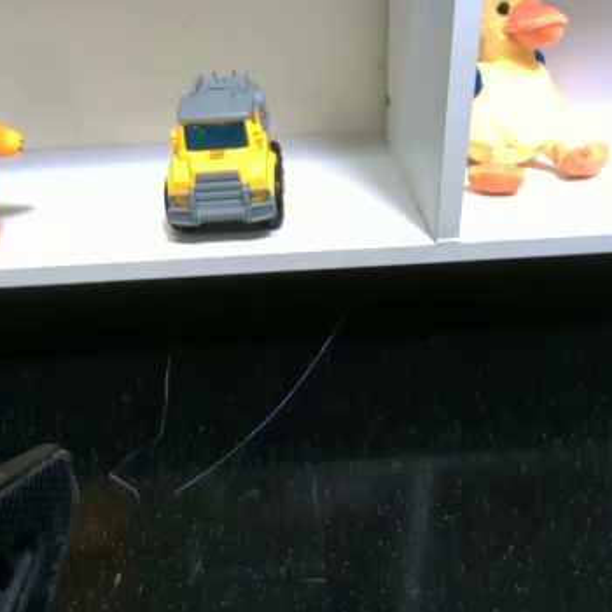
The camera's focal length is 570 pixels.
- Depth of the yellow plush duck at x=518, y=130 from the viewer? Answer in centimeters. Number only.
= 35.9
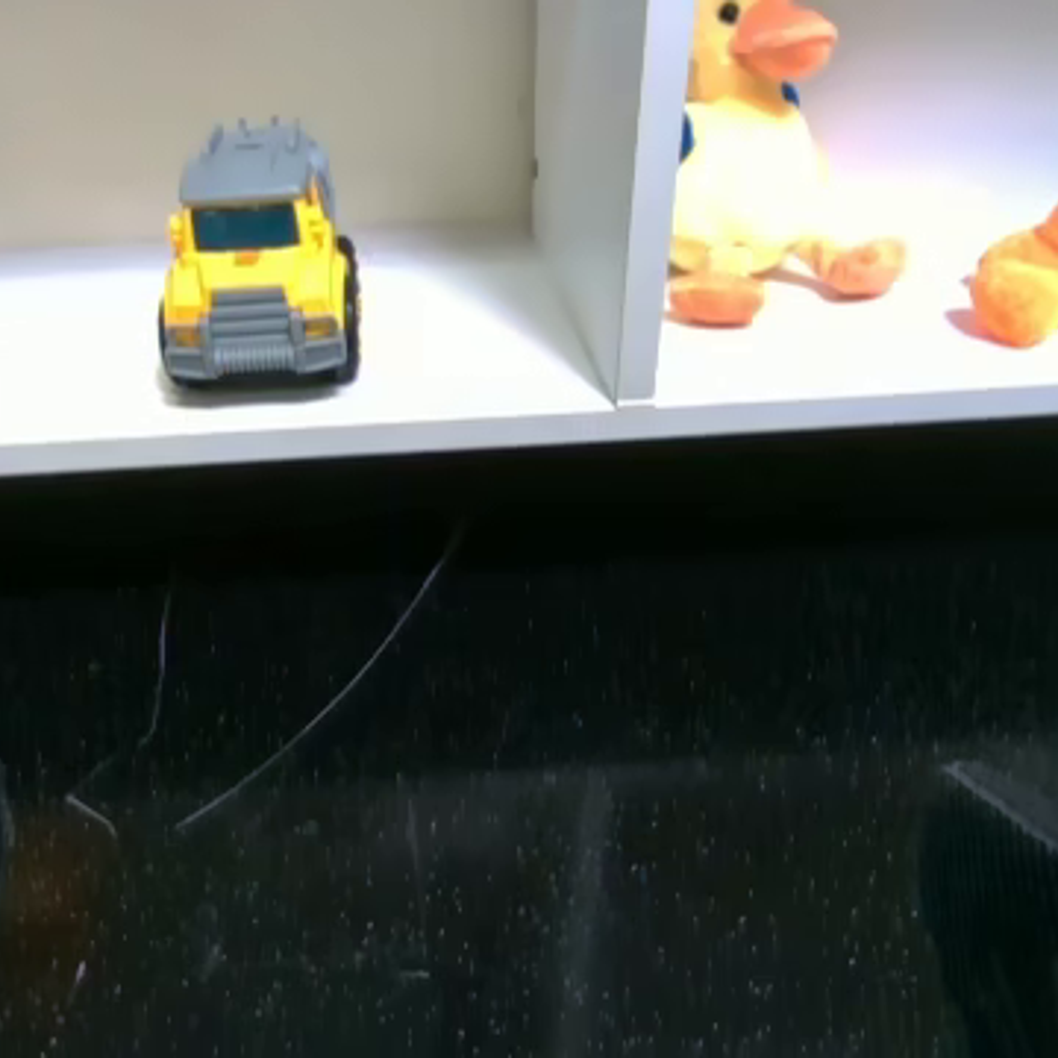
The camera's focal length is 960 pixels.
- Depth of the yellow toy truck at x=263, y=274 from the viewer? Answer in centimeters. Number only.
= 28.5
